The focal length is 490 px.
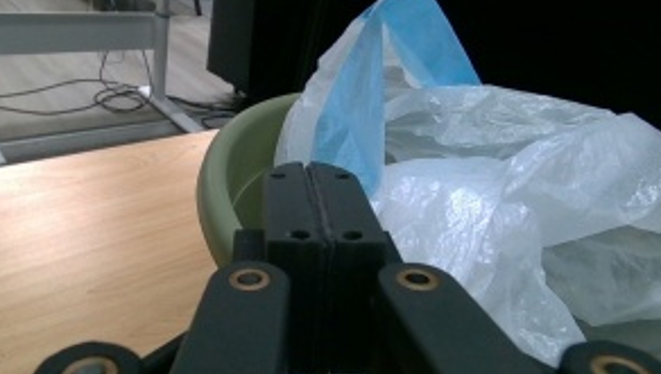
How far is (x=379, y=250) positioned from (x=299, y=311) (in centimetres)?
1.8

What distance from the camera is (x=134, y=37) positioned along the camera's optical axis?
1924mm

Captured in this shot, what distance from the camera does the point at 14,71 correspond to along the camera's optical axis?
6.889ft

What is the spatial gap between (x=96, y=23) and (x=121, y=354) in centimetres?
202.6

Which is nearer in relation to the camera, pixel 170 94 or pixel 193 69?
pixel 170 94

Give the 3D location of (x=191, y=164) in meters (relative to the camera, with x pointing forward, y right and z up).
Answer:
(0.558, -0.161, 0.026)

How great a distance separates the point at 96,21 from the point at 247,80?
60.5 cm

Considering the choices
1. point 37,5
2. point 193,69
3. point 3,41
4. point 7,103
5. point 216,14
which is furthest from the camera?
point 37,5

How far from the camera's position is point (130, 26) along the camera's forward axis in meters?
1.893

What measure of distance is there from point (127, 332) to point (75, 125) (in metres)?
1.738

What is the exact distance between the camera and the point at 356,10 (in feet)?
5.403

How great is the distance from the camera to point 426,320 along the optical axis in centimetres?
6.8

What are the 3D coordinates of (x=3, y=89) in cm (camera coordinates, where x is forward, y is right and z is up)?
(193.5, -136.5, 41.1)

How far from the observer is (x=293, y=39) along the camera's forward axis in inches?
70.77

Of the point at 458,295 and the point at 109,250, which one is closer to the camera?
the point at 458,295

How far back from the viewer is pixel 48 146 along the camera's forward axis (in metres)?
1.648

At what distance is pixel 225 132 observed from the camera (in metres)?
0.187

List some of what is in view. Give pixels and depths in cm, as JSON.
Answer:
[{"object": "green basin", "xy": [241, 180], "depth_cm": 19.0}]
